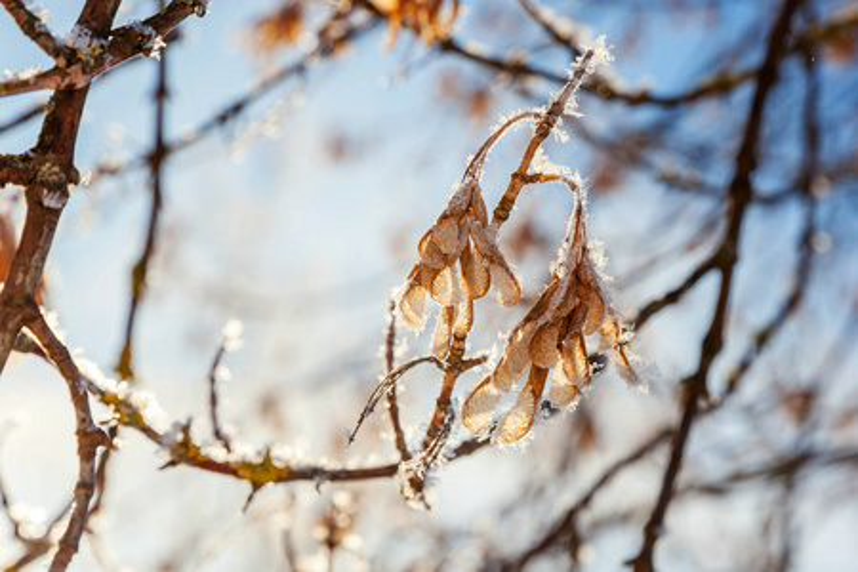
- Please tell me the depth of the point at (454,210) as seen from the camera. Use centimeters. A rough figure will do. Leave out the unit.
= 35
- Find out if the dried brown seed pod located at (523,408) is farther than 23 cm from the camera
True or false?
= True.
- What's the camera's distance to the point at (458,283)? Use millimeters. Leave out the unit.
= 349
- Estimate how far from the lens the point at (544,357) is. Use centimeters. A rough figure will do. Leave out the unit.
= 35
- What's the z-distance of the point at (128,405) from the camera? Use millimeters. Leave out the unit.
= 405
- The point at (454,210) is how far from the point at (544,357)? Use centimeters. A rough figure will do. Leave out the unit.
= 5
